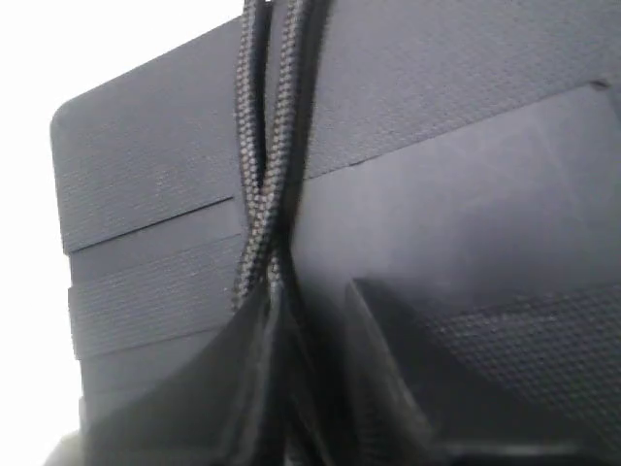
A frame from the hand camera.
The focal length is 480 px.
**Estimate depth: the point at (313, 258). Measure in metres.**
0.122 metres.

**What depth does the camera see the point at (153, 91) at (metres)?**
About 0.159 metres.

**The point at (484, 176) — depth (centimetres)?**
I'd estimate 11.2 centimetres.

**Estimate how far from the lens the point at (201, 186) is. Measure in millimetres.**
I'd say 147 millimetres.

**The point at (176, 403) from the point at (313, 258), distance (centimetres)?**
I'd say 6.1 centimetres.

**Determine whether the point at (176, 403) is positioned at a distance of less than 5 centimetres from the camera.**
No.

